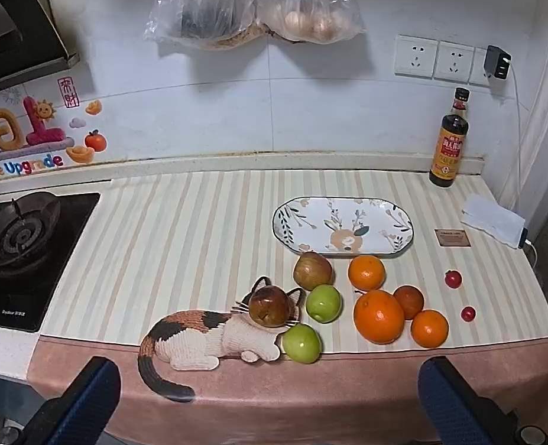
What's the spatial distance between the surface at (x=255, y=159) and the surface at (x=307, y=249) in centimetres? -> 29.0 cm.
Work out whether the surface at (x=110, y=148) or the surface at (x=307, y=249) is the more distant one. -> The surface at (x=110, y=148).
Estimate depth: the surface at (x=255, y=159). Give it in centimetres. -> 84.3 cm.
